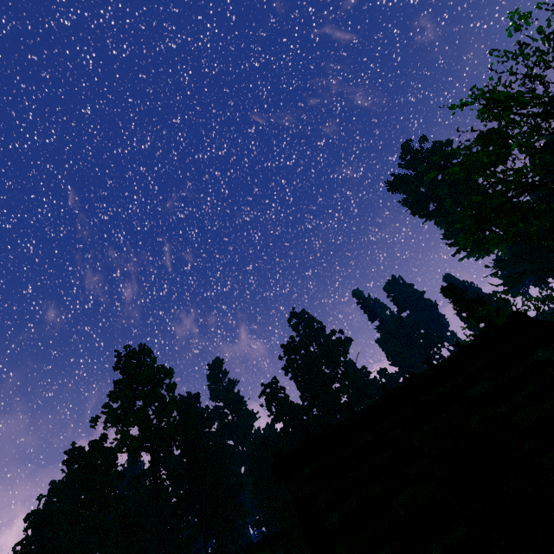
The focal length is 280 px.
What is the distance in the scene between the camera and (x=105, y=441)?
56688 mm

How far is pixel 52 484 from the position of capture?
62562 millimetres

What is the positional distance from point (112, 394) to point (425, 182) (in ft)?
306

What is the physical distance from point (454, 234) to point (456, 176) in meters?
69.3

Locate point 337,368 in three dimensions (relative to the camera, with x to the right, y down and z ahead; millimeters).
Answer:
(16968, 25757, 78125)

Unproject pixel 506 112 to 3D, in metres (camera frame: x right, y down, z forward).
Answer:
(8.17, -5.83, 9.84)

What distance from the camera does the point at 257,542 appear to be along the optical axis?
2253cm

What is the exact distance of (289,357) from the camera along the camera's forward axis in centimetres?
7150

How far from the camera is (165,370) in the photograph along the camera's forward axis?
62219 millimetres

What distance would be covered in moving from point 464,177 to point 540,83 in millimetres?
61510

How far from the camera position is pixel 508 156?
15.1 meters

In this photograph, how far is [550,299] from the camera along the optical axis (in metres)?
24.6

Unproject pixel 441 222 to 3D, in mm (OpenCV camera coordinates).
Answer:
(45487, -15002, 76812)

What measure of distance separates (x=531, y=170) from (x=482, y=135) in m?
4.06

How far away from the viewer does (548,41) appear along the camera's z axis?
10.4m

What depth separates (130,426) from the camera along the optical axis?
58812mm

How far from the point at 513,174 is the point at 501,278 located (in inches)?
2937
